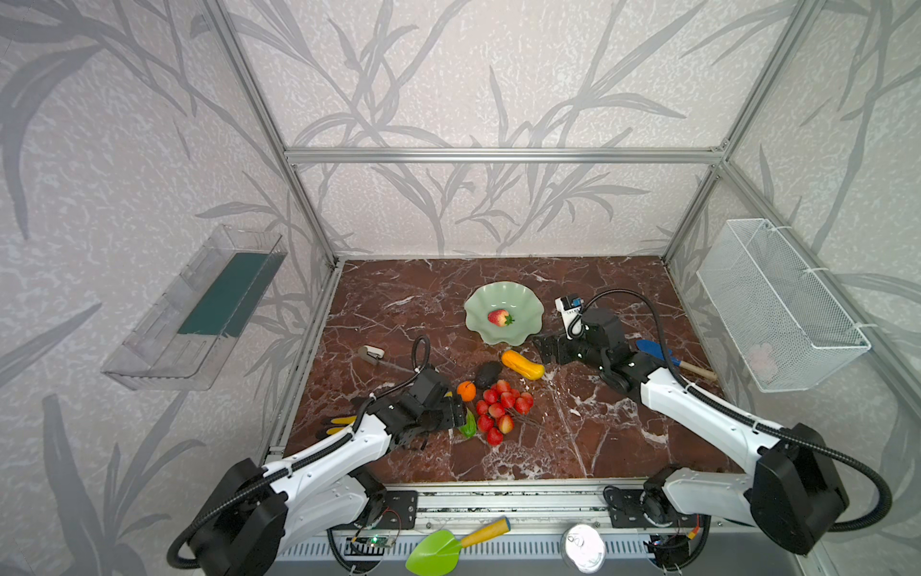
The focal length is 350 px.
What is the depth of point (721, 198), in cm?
101.8
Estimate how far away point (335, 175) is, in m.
1.026
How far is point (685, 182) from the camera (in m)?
1.063
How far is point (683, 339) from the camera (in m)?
1.037
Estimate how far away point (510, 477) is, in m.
0.801
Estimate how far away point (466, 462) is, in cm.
82.2
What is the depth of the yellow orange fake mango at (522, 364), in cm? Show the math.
True size ≈ 11.9 cm
Edge pixels: (501, 355), (542, 374)
Size in pixels = √((542 - 501)² + (374 - 355)²) = 45 px
Depth = focal length × true size / size in pixels = 350 × 11.9 / 45 = 92.6 cm
